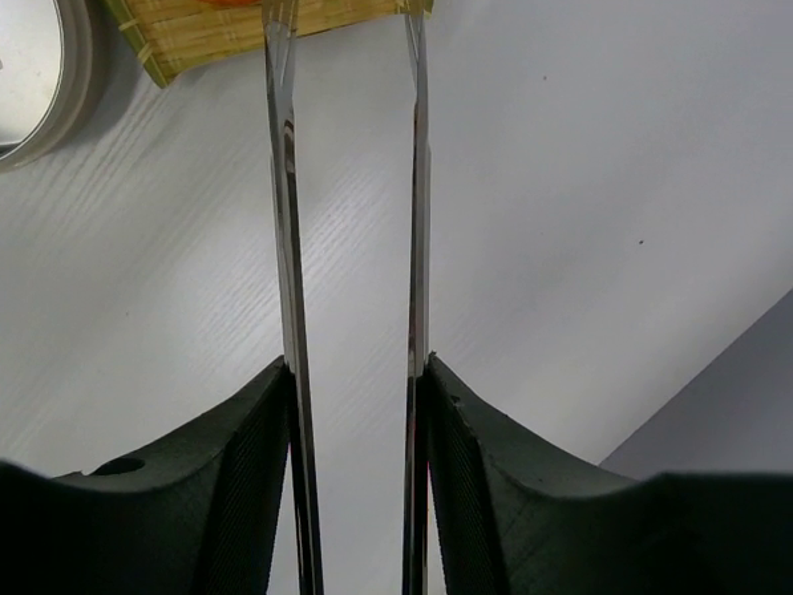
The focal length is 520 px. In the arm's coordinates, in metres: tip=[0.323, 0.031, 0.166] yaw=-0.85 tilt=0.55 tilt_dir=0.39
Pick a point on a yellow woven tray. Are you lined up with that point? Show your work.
Yellow woven tray: at (177, 32)
Going straight down, the gripper lands at: (304, 238)
Error right in the picture ~ -0.054 m
Error up in the picture ~ 0.099 m
Picture right, in the arm's axes = (cos(yaw), sin(yaw)) = (cos(-0.85), sin(-0.85)) = (0.660, -0.751)
Picture up, in the arm's axes = (-sin(yaw), cos(yaw)) = (0.751, 0.660)
Move = error right * picture right + error up * picture up = -0.054 * (0.660, -0.751) + 0.099 * (0.751, 0.660) = (0.039, 0.106) m
New position = tip + move = (0.323, 0.031) + (0.039, 0.106) = (0.362, 0.137) m
Length of the move = sqrt(0.039**2 + 0.106**2) = 0.113 m
Lined up (within 0.02 m)? 0.113 >= 0.02, so no
